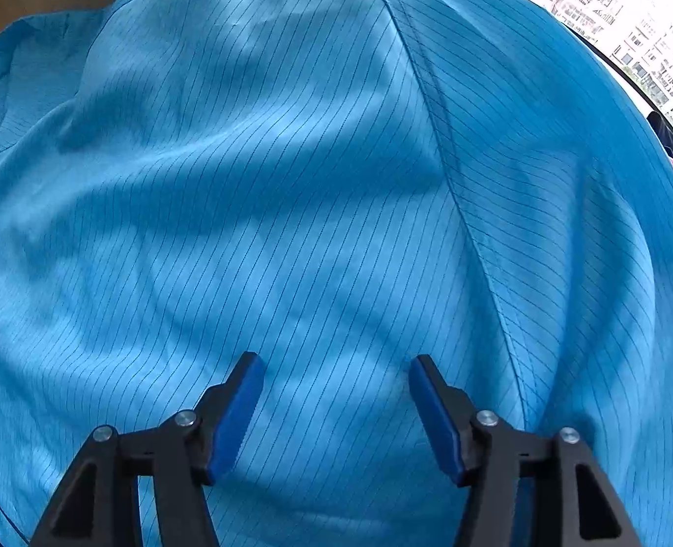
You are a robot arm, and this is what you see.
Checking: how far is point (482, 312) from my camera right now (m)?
Around 0.11 metres.
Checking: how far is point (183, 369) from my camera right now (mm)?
That's 114 millimetres.
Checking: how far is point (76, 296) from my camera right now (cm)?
About 12 centimetres from the camera.
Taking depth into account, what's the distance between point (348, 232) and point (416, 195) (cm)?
I'd say 3 centimetres.
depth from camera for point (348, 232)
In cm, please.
Point (348, 232) sits about 12 centimetres away.
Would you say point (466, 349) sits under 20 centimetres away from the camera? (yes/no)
Yes
